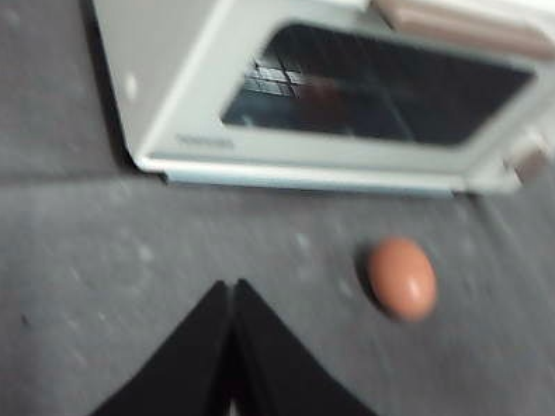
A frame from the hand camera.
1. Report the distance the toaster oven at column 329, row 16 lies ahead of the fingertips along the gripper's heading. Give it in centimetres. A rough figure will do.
25 centimetres.
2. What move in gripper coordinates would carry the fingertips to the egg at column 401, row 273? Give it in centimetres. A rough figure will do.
Right 12 centimetres, down 17 centimetres, forward 28 centimetres.
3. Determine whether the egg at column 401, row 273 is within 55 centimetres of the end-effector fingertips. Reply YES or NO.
YES.
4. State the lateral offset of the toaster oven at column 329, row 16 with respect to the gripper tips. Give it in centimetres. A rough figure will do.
Right 5 centimetres.
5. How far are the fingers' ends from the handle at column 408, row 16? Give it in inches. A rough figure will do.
10 inches.
